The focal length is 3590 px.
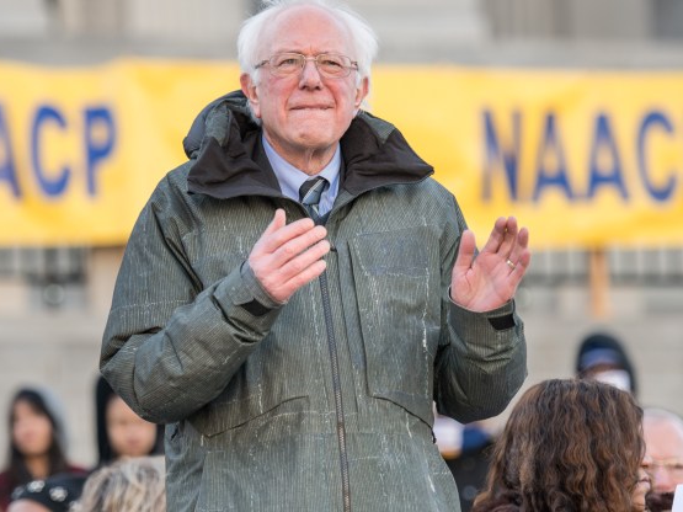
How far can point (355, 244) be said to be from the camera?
809cm

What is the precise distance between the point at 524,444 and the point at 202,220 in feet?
4.31

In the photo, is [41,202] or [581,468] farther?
[41,202]

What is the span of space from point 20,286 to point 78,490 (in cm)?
1129

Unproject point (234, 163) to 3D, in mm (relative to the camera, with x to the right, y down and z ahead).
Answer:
(-243, -211, 8151)

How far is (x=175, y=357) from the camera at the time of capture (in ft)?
25.2

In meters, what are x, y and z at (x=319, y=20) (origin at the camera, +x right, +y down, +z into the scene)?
(-0.05, -0.54, 8.27)

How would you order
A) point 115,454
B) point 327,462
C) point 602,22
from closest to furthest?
point 327,462 → point 115,454 → point 602,22

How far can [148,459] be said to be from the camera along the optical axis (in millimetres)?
11913

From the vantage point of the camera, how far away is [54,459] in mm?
16787

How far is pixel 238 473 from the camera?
7.86m

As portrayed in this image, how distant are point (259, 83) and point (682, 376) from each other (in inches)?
694

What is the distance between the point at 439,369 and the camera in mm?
8339

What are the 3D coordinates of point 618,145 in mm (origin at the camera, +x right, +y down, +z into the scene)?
(1883, -749, 24438)

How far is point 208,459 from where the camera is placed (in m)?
7.93

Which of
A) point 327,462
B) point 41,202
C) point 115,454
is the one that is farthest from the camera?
point 41,202

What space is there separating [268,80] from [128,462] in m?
3.74

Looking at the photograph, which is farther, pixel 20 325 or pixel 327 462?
pixel 20 325

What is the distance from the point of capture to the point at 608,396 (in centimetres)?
902

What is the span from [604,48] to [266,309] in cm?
2168

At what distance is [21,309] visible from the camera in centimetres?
2495

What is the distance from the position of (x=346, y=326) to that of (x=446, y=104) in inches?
628

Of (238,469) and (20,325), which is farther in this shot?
(20,325)
